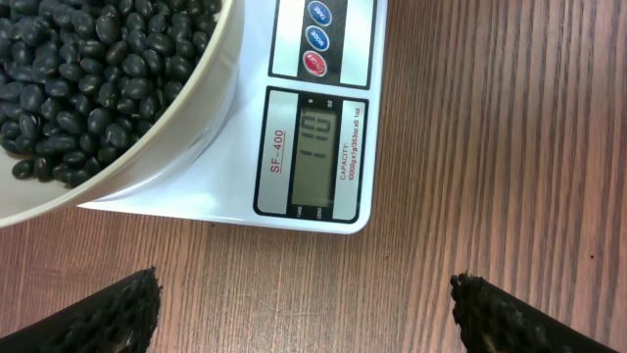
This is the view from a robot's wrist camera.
Where is the scale at (281, 173) left-right relative to the gripper fingers, and how far?
left: 1.7 centimeters
vertical distance from gripper axis to the white bowl at (192, 119) (tool frame)?
up: 4.4 centimeters
how far do the fingers have to go forward to get to the white bowl at (192, 119)
approx. 2.8 centimeters
The gripper must shift which way to line up with the white bowl at (192, 119), left or right?
left
The scale at (281, 173) — how far ahead of the fingertips along the approach axis?
approx. 8.0 centimeters
